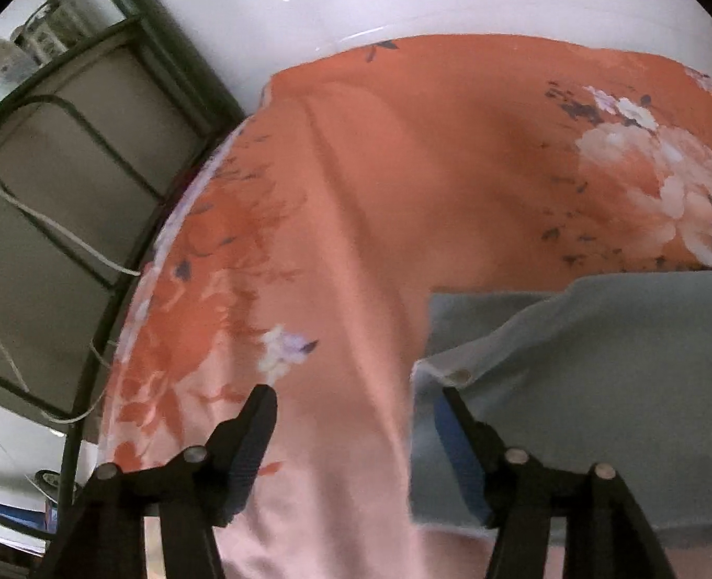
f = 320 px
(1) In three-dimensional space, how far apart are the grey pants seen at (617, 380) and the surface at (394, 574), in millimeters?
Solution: 156 mm
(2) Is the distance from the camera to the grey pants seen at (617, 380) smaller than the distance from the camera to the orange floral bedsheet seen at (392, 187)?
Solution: yes
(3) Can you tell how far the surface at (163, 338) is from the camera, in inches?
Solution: 8.3 in
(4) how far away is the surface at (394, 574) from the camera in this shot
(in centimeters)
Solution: 11.2 cm
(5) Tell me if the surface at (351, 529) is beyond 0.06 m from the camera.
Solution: yes
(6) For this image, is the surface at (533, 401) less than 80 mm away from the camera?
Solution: no
